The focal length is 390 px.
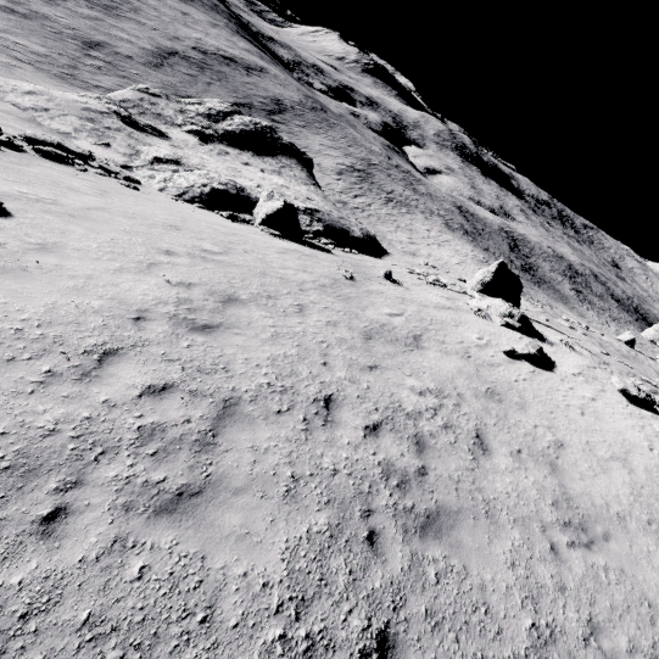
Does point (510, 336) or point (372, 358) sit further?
point (510, 336)

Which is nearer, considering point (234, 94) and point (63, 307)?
point (63, 307)

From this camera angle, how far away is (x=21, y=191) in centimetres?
1108

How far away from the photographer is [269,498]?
5869 mm

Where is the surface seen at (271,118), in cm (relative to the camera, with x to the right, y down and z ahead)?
(-955, -3485, 6277)

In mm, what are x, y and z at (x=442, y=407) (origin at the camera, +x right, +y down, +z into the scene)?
(2931, 1975, 10035)

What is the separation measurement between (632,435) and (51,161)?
79.5 ft

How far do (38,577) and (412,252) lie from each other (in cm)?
3997

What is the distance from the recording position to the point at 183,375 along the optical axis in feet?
23.3

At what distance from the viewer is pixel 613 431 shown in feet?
40.1

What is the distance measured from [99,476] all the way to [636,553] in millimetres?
10562

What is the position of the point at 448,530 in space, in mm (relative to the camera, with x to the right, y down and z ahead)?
(2079, 3453, 6868)

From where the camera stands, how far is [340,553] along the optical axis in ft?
18.6

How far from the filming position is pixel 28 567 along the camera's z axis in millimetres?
4114

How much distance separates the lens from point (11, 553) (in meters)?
4.14

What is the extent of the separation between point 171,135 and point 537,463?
113 feet

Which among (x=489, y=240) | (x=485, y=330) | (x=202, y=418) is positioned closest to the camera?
(x=202, y=418)

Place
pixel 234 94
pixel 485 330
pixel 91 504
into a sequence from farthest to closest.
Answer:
pixel 234 94 > pixel 485 330 > pixel 91 504

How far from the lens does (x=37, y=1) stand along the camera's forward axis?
48.7 m

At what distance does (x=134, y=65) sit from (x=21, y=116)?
36603mm

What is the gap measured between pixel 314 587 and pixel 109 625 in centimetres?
228

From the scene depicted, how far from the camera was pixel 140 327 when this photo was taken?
7746 millimetres

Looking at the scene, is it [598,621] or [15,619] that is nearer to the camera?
[15,619]
